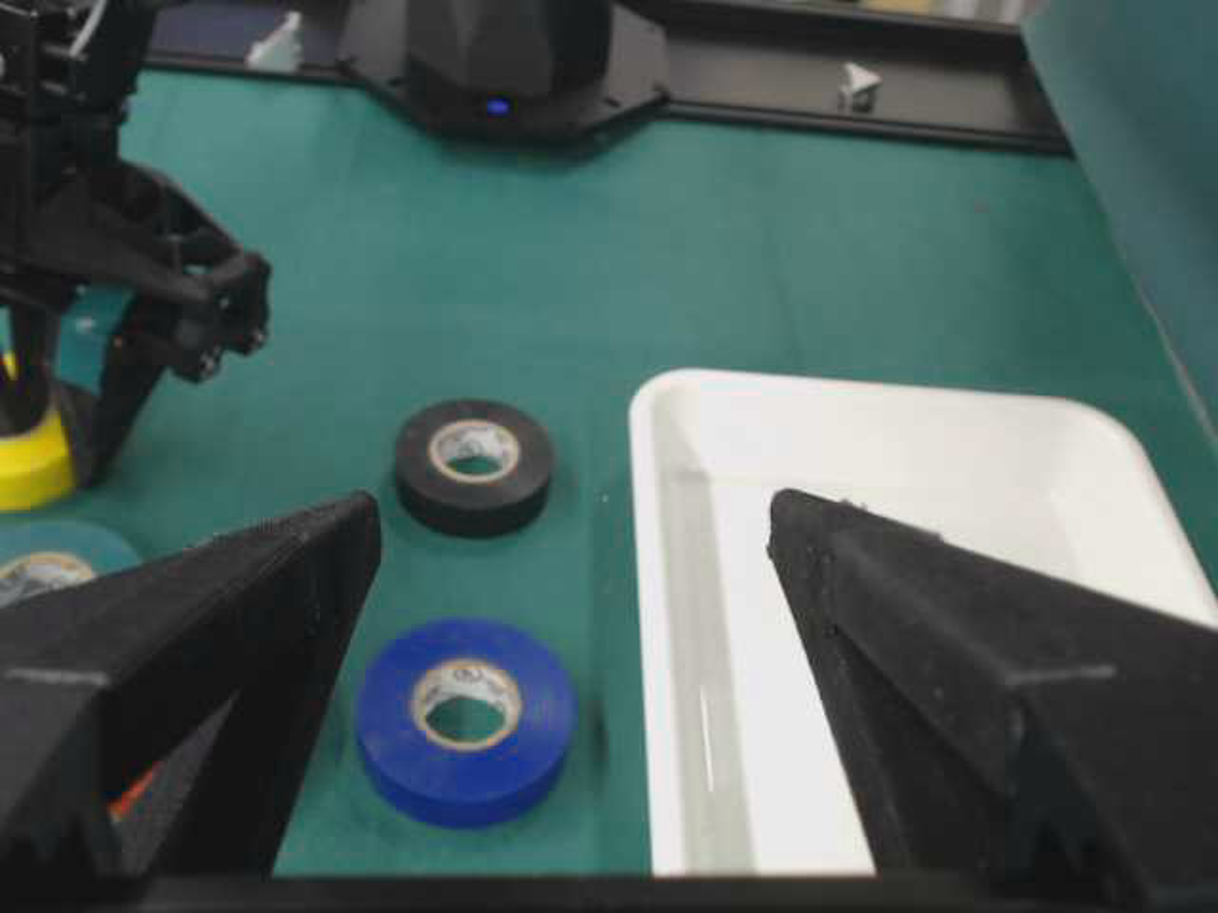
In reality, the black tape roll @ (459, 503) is 63 millimeters wide.
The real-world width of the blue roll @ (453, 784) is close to 72 millimeters.
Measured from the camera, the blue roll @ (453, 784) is 394 millimeters away.
